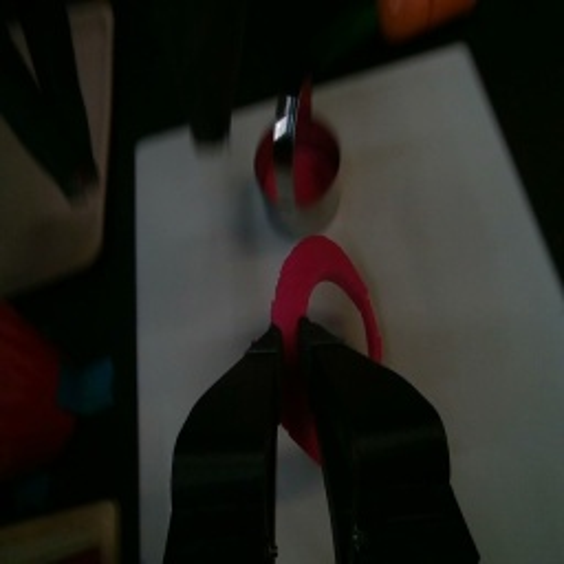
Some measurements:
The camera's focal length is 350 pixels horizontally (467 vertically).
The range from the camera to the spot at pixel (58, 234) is 271 millimetres.
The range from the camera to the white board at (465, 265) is 221 millimetres.
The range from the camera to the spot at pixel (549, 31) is 264 millimetres.
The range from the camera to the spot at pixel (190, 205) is 256 millimetres.
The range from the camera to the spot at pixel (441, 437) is 72 millimetres.
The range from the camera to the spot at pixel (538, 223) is 224 millimetres.
